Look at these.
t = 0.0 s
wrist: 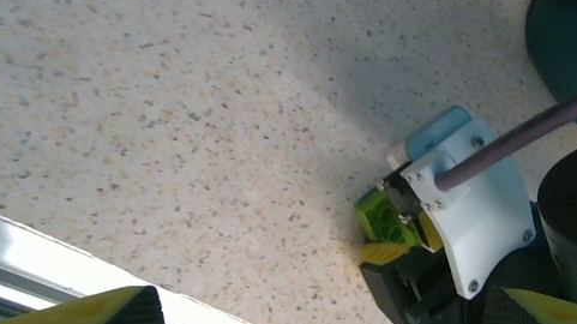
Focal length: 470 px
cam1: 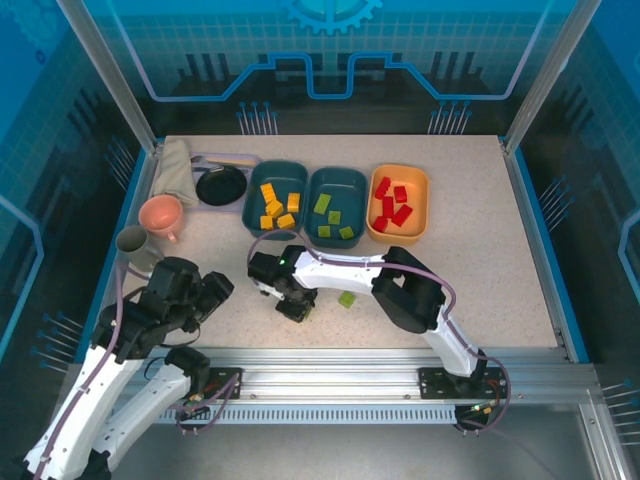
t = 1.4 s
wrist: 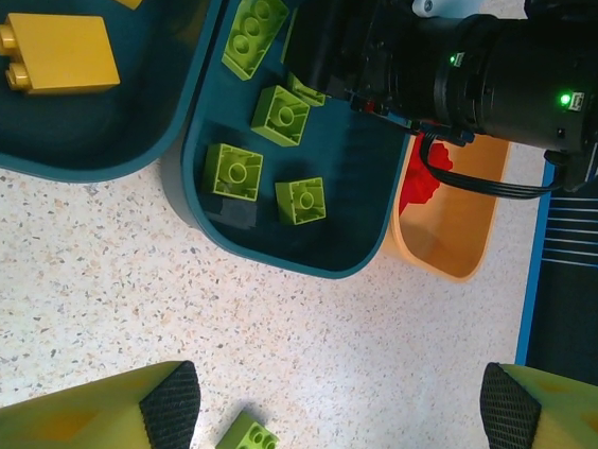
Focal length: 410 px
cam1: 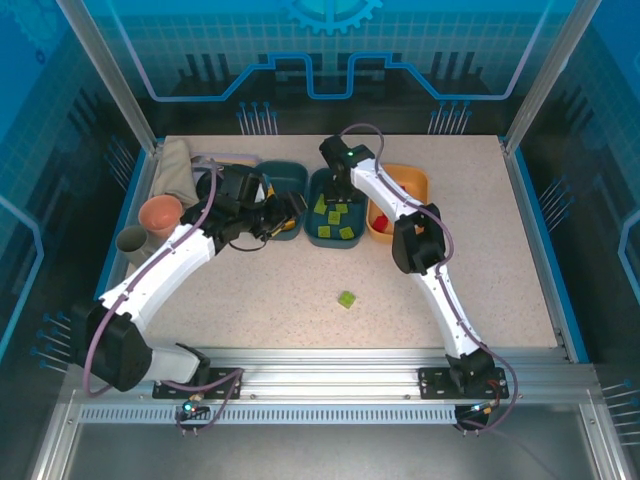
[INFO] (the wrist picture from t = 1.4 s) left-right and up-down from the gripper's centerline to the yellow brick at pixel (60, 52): left: 13.1 centimeters, up: 6.1 centimeters
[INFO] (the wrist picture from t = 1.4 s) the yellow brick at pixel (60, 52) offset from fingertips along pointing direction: 13.8 centimeters
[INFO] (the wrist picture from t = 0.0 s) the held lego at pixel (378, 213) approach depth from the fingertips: 17.8 centimeters
